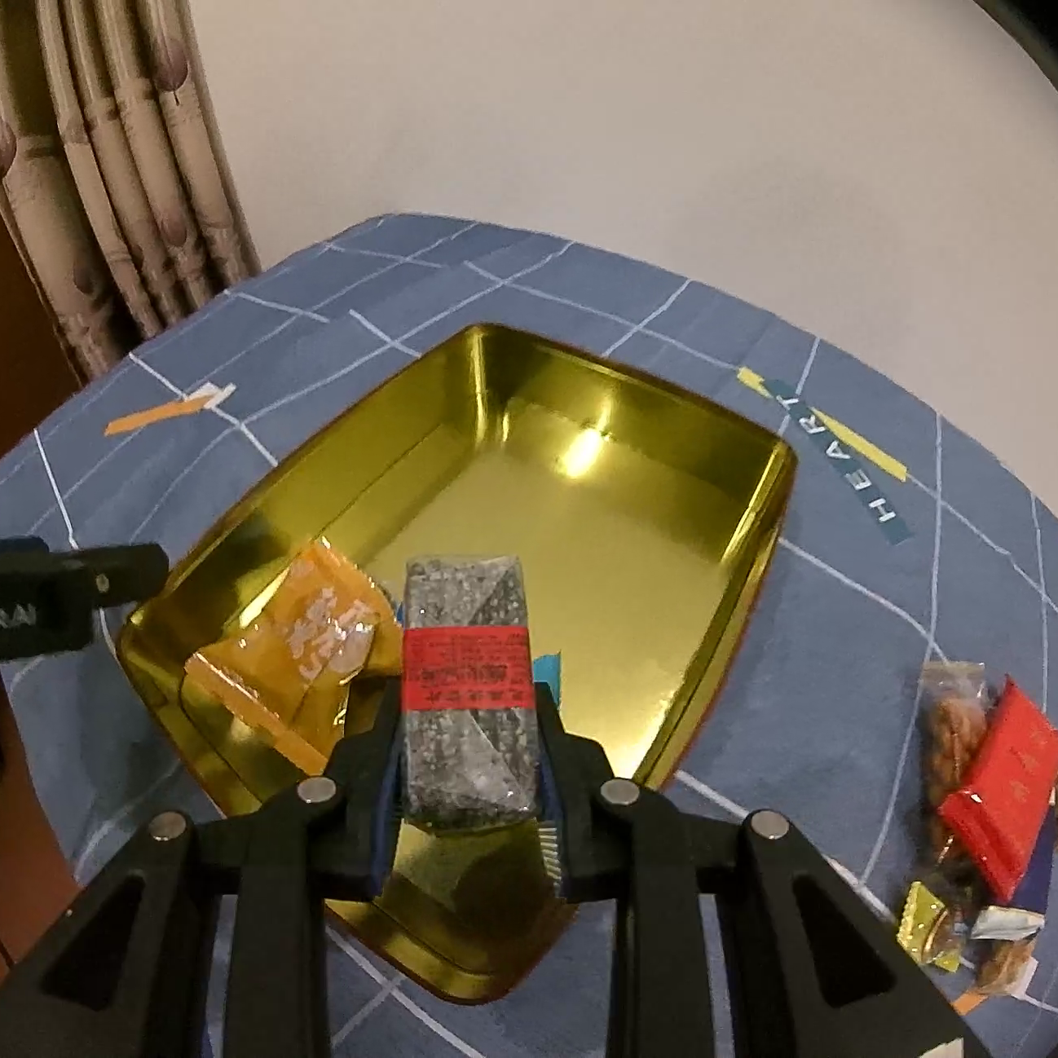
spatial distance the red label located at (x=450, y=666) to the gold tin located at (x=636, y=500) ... 16.1 centimeters
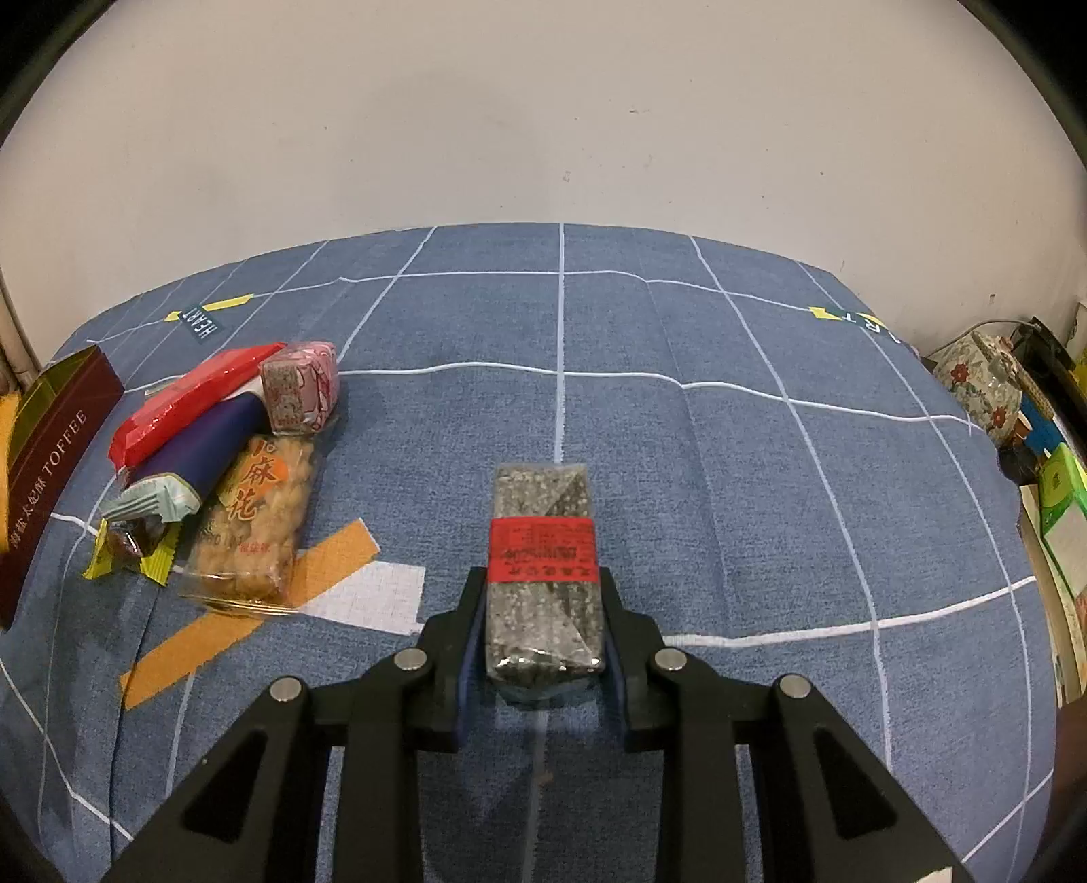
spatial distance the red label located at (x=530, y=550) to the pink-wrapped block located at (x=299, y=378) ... 11.6 centimeters
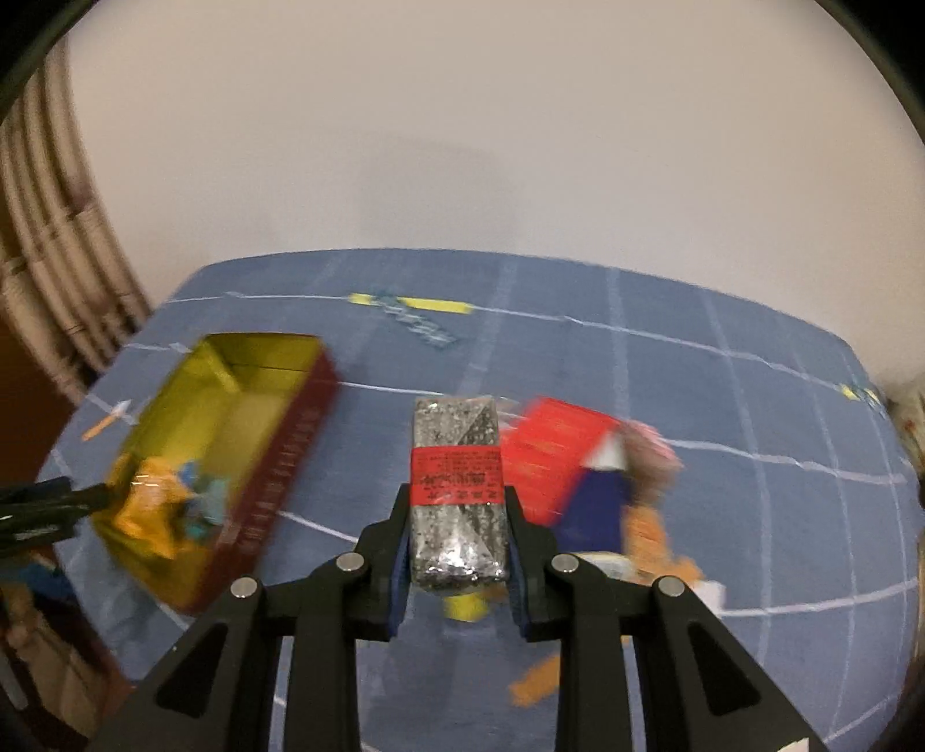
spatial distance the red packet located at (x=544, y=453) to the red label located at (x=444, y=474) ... 11.6 centimeters
